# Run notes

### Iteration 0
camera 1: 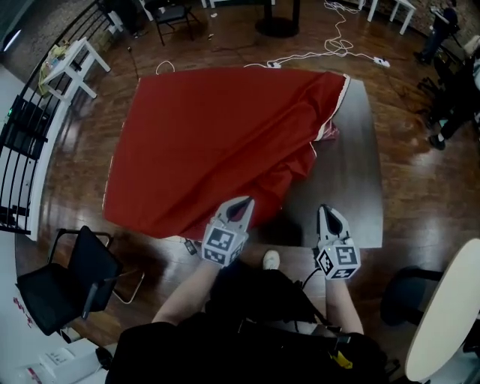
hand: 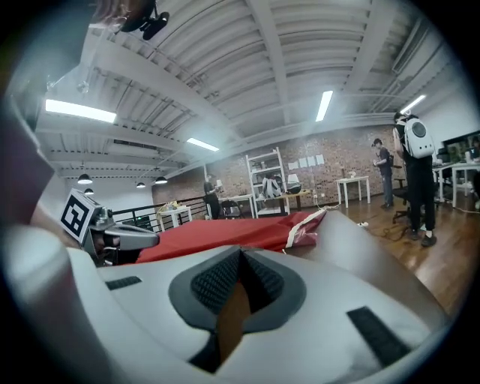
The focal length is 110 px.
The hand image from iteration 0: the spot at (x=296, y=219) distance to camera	0.54 m
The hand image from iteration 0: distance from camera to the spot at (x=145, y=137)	2.37 m

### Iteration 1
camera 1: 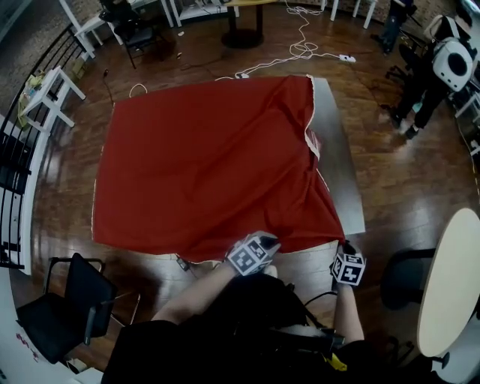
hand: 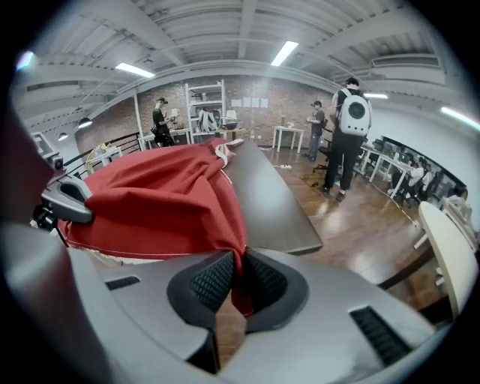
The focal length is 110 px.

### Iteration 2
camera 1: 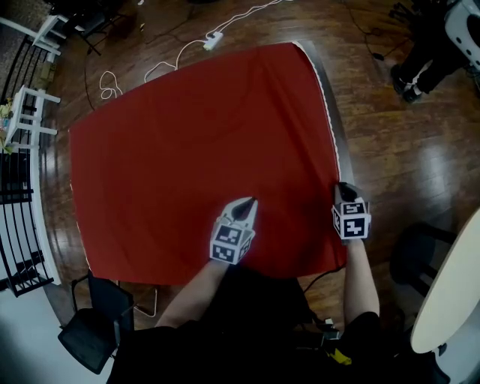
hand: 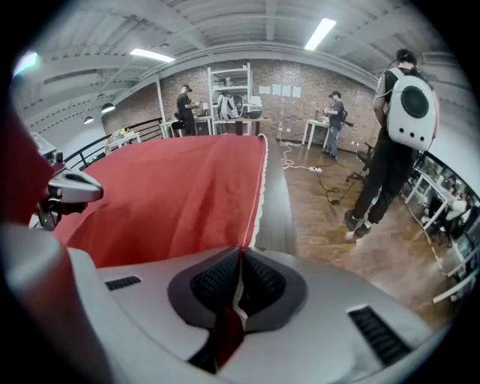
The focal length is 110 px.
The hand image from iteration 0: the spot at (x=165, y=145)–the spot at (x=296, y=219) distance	3.86 m
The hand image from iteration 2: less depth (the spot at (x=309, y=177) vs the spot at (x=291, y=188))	the spot at (x=291, y=188)
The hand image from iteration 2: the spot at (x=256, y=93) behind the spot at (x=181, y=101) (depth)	0.36 m
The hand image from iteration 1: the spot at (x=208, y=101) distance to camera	2.91 m
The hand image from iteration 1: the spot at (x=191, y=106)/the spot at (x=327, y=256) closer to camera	the spot at (x=327, y=256)
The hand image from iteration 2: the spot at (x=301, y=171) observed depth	1.75 m
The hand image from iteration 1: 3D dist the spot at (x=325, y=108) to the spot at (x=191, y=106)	4.60 m
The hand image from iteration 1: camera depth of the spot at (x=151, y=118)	2.96 m
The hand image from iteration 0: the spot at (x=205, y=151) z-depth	4.59 m
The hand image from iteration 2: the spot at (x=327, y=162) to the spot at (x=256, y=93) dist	2.59 m
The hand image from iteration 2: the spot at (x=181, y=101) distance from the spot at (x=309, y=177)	3.33 m
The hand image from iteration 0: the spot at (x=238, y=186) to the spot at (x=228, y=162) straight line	1.06 m
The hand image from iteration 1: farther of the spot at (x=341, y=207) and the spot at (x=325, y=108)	the spot at (x=325, y=108)
